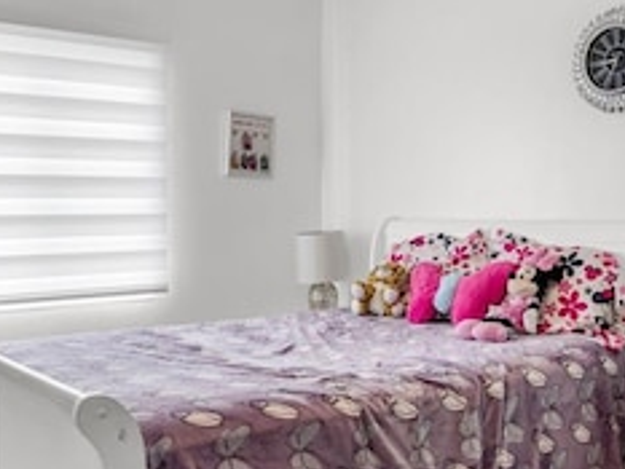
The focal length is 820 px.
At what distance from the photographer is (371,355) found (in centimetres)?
271

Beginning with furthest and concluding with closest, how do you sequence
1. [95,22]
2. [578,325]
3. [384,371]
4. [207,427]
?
1. [95,22]
2. [578,325]
3. [384,371]
4. [207,427]

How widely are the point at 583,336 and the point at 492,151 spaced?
1.11 m

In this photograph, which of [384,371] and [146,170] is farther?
[146,170]

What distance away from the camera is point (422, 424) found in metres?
2.26

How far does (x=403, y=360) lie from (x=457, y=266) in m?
1.06

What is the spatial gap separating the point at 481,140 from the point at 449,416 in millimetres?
1835

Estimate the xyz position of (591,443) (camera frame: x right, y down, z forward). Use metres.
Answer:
(0.91, 0.68, 2.72)

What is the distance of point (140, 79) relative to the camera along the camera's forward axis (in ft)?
12.9

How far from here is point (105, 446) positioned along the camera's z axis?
1.67 meters

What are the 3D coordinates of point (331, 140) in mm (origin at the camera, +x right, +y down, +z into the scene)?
(107, -542, 4710)

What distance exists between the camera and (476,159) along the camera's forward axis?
3.86 m

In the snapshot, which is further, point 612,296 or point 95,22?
point 95,22

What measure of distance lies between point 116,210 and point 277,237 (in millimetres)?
989

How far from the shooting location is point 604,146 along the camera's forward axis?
3.32m

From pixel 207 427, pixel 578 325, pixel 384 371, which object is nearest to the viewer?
pixel 207 427

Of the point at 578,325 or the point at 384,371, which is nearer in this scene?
the point at 384,371

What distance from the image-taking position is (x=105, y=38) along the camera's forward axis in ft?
12.4

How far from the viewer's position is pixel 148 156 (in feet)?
13.0

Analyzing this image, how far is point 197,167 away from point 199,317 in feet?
2.50

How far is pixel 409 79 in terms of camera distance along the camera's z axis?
4213 mm

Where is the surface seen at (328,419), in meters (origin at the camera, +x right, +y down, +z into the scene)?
(0.04, 0.46, 2.08)

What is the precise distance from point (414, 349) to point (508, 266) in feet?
2.30
